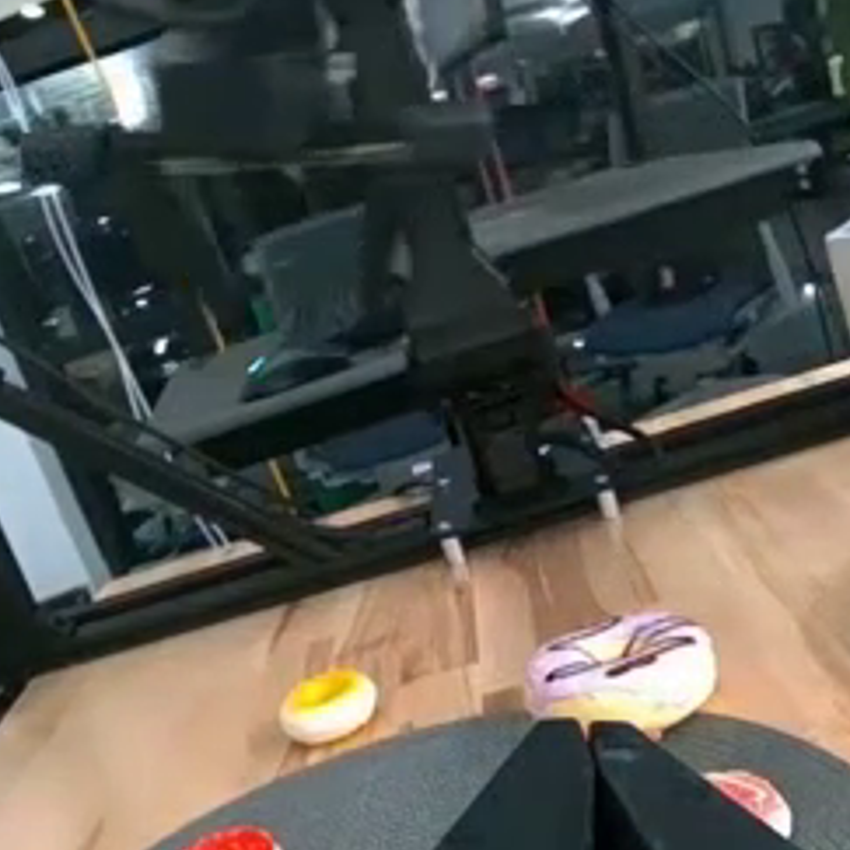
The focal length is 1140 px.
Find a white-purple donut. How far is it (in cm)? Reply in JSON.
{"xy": [620, 673], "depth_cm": 47.1}
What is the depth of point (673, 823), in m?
0.081
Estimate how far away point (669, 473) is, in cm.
76.5
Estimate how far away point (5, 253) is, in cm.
349.5
